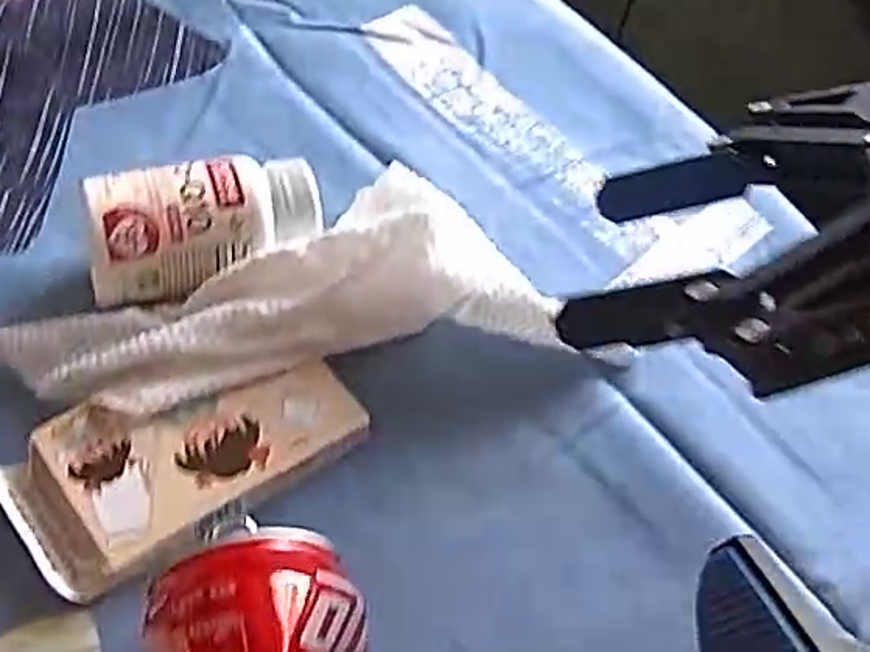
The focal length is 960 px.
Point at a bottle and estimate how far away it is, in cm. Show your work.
Location: (171, 227)
Edges: (89, 243), (321, 211)
Size in pixels = √((321 - 89)² + (243 - 211)²) = 234 px
Physical size ≈ 8.2 cm
Distance = focal length × physical size / size in pixels = 960 × 8.2 / 234 = 33.6 cm
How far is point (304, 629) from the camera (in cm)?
21.9
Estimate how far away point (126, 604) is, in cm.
28.1
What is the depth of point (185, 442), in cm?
30.3
